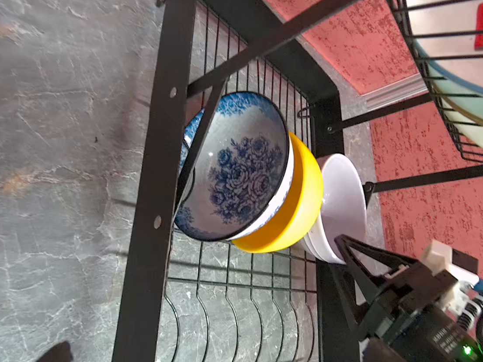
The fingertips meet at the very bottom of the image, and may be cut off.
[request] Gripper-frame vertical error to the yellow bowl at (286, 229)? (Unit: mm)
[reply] Move 52 millimeters down.
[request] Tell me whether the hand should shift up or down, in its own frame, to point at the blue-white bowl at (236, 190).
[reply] The gripper should go down.
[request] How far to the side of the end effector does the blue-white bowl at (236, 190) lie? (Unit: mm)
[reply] Roughly 21 millimeters to the right.
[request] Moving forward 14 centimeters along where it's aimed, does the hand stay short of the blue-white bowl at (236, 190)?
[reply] Yes.
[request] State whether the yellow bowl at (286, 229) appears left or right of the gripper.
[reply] Right for the yellow bowl at (286, 229).
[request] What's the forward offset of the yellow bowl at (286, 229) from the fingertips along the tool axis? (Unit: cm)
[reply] 14.8 centimeters or so.
